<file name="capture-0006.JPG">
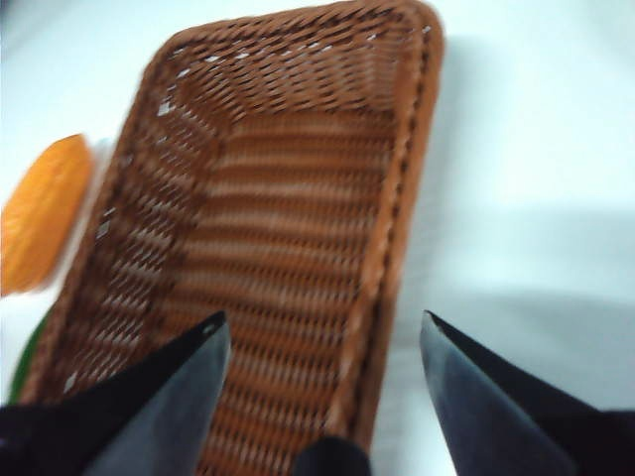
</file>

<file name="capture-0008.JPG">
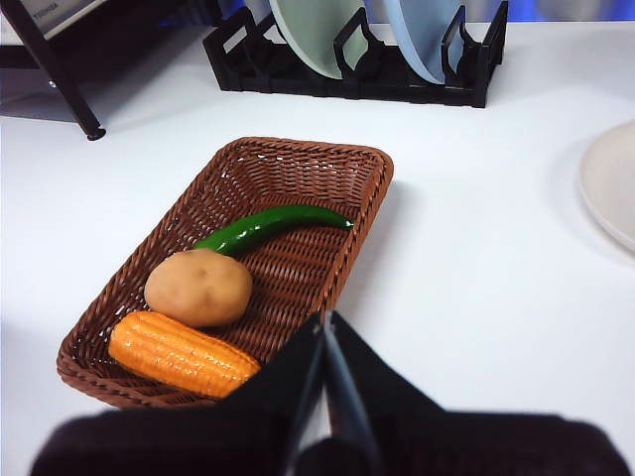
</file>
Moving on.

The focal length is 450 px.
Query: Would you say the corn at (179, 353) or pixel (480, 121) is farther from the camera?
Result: Pixel (480, 121)
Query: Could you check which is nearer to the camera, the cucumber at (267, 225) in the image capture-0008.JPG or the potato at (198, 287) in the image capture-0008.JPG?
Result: The potato
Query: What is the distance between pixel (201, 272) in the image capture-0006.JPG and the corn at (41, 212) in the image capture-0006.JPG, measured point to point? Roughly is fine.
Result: 5 inches
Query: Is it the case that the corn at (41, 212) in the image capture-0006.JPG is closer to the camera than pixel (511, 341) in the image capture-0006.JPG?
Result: No
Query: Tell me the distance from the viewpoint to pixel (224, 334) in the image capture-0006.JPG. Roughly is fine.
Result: 5 inches
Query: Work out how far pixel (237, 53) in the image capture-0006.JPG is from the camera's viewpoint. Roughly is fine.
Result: 11 inches
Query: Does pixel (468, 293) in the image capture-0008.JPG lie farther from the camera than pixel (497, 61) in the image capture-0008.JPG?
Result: No
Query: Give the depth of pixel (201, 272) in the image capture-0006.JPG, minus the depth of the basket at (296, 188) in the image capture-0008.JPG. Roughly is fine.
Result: -8 inches
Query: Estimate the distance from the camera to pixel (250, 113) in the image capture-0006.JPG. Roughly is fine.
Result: 13 inches
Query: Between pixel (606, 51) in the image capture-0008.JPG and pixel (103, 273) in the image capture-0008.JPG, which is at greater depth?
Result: Pixel (606, 51) in the image capture-0008.JPG
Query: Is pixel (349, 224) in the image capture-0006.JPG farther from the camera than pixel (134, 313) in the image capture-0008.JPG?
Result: No
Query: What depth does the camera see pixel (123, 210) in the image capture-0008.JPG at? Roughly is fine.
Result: 22 inches
